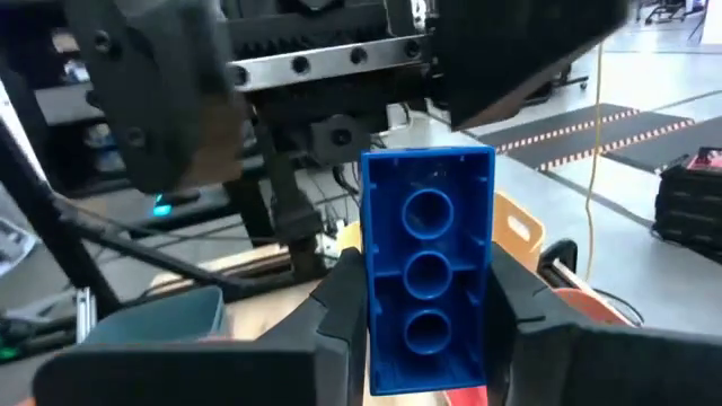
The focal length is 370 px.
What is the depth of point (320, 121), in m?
0.14
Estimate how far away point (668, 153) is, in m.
2.49
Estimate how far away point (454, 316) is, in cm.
9.3
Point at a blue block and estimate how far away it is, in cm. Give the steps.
Position in the image: (426, 185)
Endpoints: (368, 271), (487, 269)
Size in pixels = √((487 - 368)² + (271 - 269)²) = 119 px
Physical size ≈ 2.8 cm
Distance from the camera = focal length × physical size / size in pixels = 370 × 2.8 / 119 = 8.7 cm
